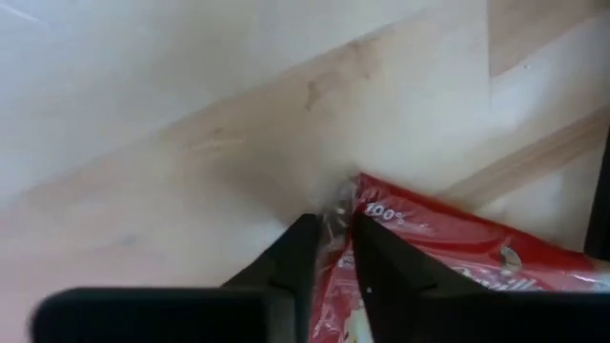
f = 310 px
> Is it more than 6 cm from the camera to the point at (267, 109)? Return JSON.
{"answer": true}
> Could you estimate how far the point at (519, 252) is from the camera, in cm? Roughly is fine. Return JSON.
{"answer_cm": 13}
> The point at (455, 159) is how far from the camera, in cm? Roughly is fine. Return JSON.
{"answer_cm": 12}
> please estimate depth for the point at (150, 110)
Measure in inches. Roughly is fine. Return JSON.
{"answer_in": 3}
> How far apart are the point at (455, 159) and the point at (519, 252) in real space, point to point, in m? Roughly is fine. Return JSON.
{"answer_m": 0.05}
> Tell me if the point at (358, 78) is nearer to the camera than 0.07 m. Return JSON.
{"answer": false}
